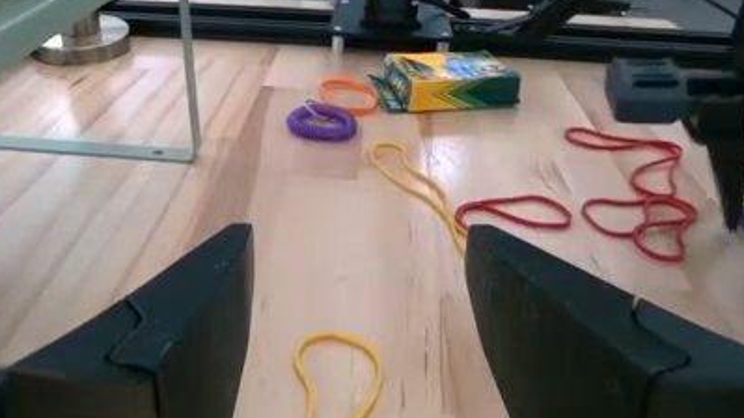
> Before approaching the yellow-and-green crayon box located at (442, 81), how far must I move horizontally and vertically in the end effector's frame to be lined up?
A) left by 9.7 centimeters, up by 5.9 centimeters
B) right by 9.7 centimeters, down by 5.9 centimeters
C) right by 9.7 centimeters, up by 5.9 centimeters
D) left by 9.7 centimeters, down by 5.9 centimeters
B
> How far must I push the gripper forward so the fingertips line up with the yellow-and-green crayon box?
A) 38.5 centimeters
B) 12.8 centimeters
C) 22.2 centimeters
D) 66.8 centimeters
A
